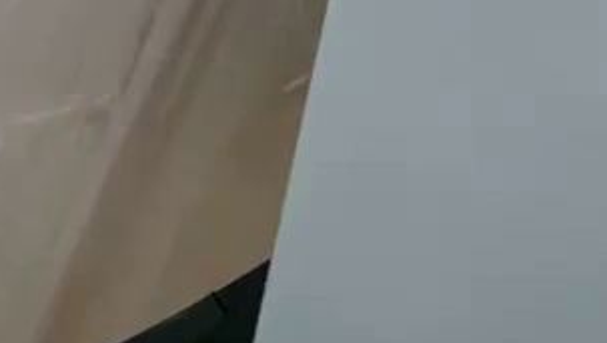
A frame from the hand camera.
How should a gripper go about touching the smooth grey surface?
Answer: Slowly and gently, to avoid scratching it.
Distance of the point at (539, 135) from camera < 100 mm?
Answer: yes
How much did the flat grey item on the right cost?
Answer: I can't tell its price from a photo.
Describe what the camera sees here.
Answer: A smooth, plain, pale grey surface with a straight slanted edge fills the right side of the view. To its left is a blurry brownish surface with lighter and darker streaks. A dark, nearly black area shows at the bottom, between the two.
